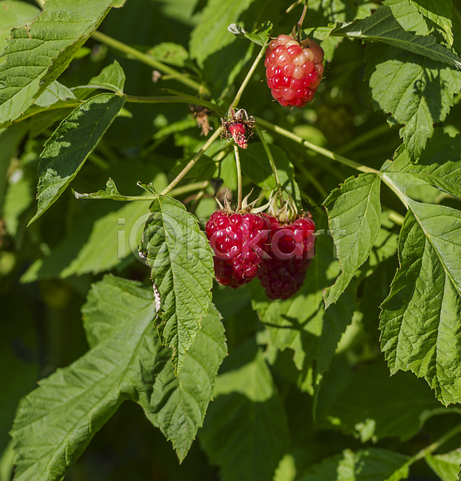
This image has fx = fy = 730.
gripper aperture needed for the plant stem at 315,147?
0.2 cm.
gripper aperture needed for the unripe pink raspberry at 294,70?
1.5 cm.
how long is the raspberry at 287,257 actually, not in the image
A. 1.3 cm
B. 2.3 cm
C. 0.7 cm
D. 0.4 cm
B.
